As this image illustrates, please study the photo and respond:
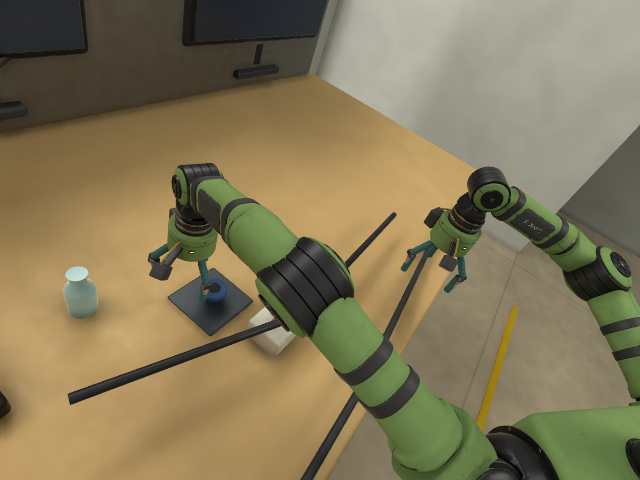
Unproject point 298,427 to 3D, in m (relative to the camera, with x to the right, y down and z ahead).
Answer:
(-0.037, 0.326, 0.648)

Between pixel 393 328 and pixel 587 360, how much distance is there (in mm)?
2188

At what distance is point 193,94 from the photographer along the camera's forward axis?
1367 mm

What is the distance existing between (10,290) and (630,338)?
1080mm

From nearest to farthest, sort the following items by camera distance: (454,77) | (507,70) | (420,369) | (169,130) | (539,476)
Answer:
(539,476)
(169,130)
(420,369)
(507,70)
(454,77)

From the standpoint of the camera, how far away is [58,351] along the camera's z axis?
0.62 meters

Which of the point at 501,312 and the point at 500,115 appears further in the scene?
the point at 500,115

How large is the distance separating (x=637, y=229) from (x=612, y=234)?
0.626 feet

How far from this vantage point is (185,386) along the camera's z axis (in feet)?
2.10

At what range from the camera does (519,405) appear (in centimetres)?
190.6

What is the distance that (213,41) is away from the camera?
4.198 ft

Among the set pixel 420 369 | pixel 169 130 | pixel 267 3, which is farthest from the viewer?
pixel 420 369

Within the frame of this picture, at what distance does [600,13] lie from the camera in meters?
2.11

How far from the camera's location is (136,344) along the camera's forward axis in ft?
2.18

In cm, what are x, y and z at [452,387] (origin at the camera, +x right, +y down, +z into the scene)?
(66.0, 73.5, 185.9)

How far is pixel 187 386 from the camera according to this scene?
2.101 feet

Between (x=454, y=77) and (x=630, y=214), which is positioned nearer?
(x=454, y=77)

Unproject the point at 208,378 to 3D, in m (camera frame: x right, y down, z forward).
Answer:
(-0.197, 0.245, 0.661)

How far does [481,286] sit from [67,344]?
242.2 cm

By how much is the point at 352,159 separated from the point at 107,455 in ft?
3.75

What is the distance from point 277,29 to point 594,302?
141.2cm

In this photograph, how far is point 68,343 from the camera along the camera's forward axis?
631 millimetres

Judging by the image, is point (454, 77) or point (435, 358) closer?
point (435, 358)
